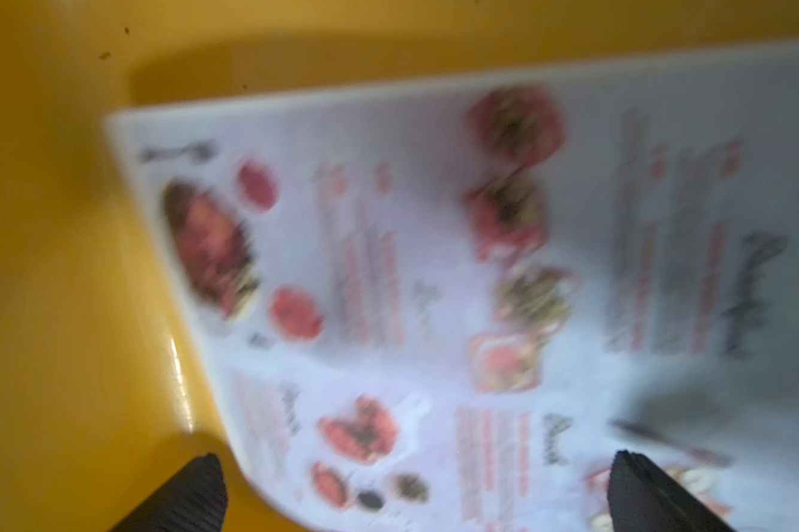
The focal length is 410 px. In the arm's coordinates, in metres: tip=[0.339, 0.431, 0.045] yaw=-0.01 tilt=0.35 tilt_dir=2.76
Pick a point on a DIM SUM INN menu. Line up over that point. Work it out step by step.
DIM SUM INN menu: at (503, 276)
Spot straight below the gripper: (439, 398)
Gap right in the image: about 0.016 m
Gap up in the image: about 0.039 m
Image right, in the arm's axes = (cos(yaw), sin(yaw)) = (cos(-0.01), sin(-0.01)) = (1.000, -0.010)
Image up, in the arm's axes = (-sin(yaw), cos(yaw)) = (0.010, 1.000)
Move = gap right * image right + gap up * image up = 0.016 * (1.000, -0.010) + 0.039 * (0.010, 1.000) = (0.016, 0.039) m
Target = tip + move = (0.339, 0.431) + (0.016, 0.039) = (0.355, 0.470) m
Length of the move = sqrt(0.016^2 + 0.039^2) = 0.042 m
Lined up before the move (within 0.02 m)? 0.042 >= 0.02, so no
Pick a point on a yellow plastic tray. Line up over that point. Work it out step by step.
Yellow plastic tray: at (15, 14)
Spot straight below the gripper: (439, 398)
Gap right in the image: about -0.120 m
Gap up in the image: about 0.099 m
Image right, in the arm's axes = (cos(yaw), sin(yaw)) = (cos(-0.01), sin(-0.01)) = (1.000, -0.010)
Image up, in the arm's axes = (-sin(yaw), cos(yaw)) = (0.010, 1.000)
Move = gap right * image right + gap up * image up = -0.120 * (1.000, -0.010) + 0.099 * (0.010, 1.000) = (-0.119, 0.100) m
Target = tip + move = (0.339, 0.431) + (-0.119, 0.100) = (0.220, 0.531) m
Length of the move = sqrt((-0.119)^2 + 0.100^2) = 0.155 m
Lined up before the move (within 0.02 m)? 0.155 >= 0.02, so no
